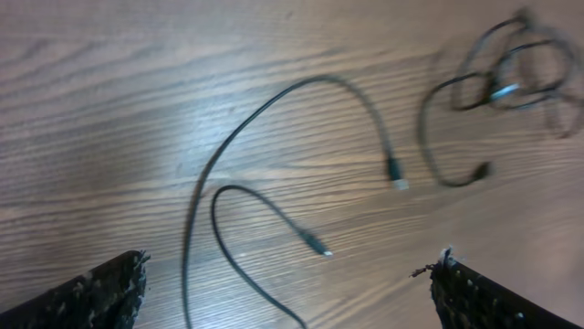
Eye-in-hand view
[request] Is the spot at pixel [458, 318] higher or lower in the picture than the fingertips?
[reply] lower
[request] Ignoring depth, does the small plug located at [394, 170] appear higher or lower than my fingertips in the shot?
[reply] higher
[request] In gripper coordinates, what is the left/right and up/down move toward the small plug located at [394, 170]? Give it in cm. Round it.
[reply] right by 13 centimeters and down by 9 centimeters
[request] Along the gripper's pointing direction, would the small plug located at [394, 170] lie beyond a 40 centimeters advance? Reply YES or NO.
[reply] NO
